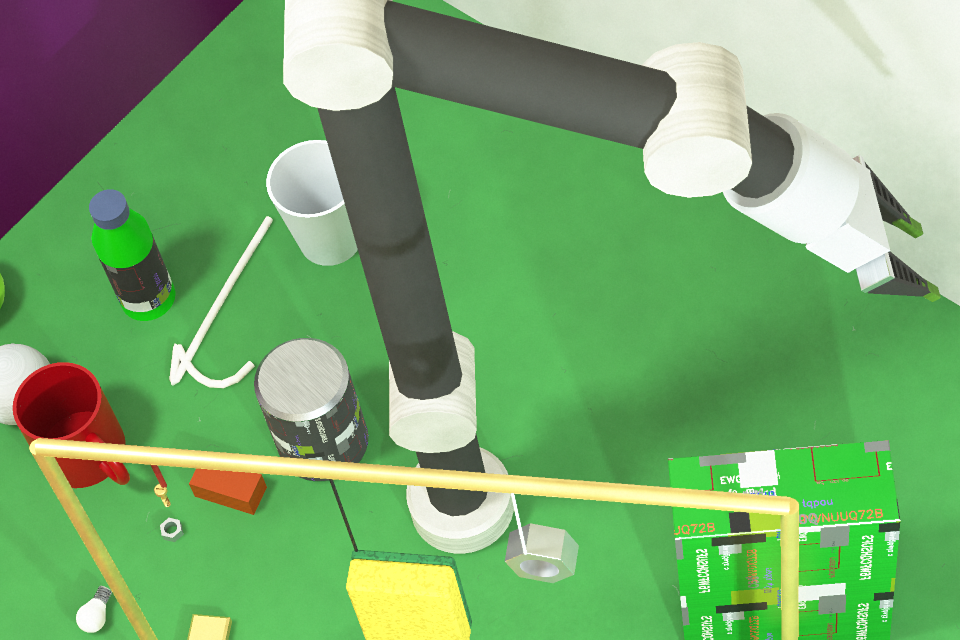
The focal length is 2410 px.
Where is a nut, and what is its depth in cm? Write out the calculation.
Pixel: (542, 553)
Edge pixels: (507, 547), (576, 559)
Apparent span = √((576 − 507)² + (559 − 547)²) = 70 px
Actual span ≈ 4.4 cm
Depth = focal length × actual span / apparent span = 2410 × 4.4 / 70 = 151.5 cm
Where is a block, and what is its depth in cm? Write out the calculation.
Pixel: (229, 488)
Edge pixels: (193, 474), (262, 496)
Apparent span = √((262 − 193)² + (496 − 474)²) = 72 px
Actual span ≈ 5.9 cm
Depth = focal length × actual span / apparent span = 2410 × 5.9 / 72 = 197.5 cm
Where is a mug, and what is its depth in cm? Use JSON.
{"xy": [72, 417], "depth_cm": 198.1}
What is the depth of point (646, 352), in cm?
195.7
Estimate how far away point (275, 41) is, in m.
2.163
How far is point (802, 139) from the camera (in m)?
1.456
